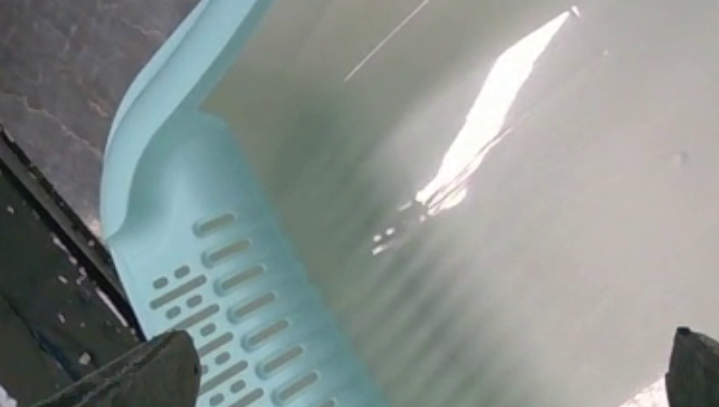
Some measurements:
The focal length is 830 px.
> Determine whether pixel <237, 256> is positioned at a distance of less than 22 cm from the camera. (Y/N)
N.
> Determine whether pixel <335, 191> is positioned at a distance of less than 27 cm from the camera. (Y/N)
N.
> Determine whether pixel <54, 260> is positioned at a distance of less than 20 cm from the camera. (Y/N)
N.
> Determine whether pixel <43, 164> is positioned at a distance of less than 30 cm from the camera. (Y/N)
N.
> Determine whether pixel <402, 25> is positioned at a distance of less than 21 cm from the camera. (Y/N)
N.
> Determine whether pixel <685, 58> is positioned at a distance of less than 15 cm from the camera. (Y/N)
N.
